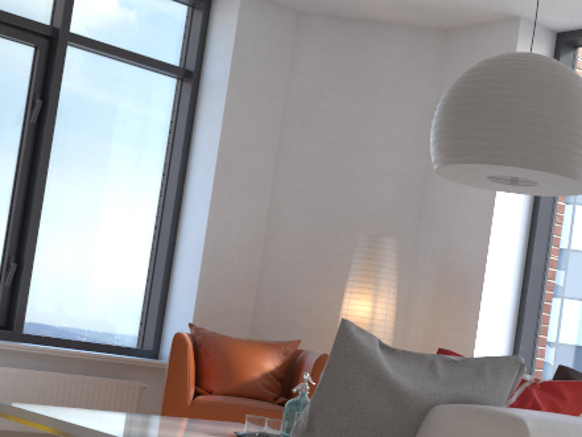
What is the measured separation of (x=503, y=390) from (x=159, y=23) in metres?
5.73

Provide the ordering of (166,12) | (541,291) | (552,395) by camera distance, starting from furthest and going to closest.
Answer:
(166,12), (541,291), (552,395)

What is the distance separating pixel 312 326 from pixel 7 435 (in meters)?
2.02

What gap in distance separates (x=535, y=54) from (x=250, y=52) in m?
3.93

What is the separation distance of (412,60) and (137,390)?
277 cm

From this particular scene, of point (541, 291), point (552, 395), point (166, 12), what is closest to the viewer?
point (552, 395)

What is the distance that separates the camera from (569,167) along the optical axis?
375 cm

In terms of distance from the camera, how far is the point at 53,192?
24.0 ft

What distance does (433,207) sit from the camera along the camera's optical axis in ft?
24.6

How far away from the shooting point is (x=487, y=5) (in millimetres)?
7106

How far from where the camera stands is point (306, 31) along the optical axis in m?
7.84

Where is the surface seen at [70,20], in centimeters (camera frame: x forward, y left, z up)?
(727, 132, 118)

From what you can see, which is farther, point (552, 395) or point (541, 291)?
point (541, 291)

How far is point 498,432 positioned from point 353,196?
5.54 meters

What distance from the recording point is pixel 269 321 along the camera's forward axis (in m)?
7.63

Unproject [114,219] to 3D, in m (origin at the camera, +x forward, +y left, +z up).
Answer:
(7.57, 1.12, -0.01)

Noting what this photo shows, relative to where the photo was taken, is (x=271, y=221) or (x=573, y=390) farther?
(x=271, y=221)

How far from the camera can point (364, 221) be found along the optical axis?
300 inches

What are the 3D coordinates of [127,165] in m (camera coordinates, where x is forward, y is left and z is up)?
(7.63, 1.04, 0.33)

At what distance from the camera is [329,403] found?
2.27m

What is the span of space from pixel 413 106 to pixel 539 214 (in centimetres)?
112

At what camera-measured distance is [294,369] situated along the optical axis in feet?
22.7

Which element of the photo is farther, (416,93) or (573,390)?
(416,93)
